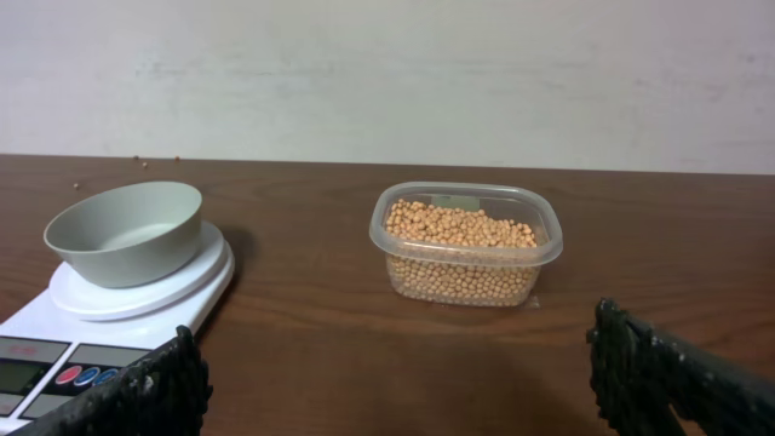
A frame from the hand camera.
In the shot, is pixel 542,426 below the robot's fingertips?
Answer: Yes.
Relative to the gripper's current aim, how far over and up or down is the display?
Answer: Needs 10 inches to the left and 6 inches down to point at the display.
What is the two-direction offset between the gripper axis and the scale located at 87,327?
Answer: The sideways and vertical offset from the gripper's axis to the scale located at 87,327 is 9 inches to the left and 5 inches down.
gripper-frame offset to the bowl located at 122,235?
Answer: Using the gripper's own axes, the move from the fingertips to the bowl located at 122,235 is 10 inches to the left, 4 inches down and 10 inches forward.
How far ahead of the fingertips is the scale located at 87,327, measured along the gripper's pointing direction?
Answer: Still 7 inches.
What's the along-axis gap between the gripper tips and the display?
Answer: Approx. 5 inches.
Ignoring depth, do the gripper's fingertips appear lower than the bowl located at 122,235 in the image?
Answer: Yes.
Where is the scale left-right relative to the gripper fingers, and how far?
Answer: My estimate is 9 inches to the left.
